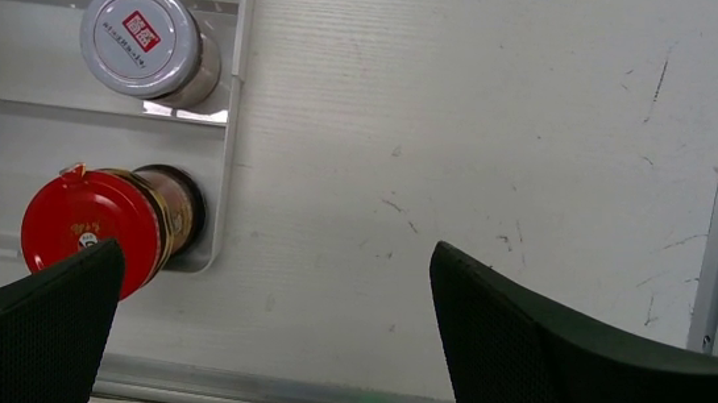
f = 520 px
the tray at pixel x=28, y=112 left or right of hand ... left
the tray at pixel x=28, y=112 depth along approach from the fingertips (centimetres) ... 20
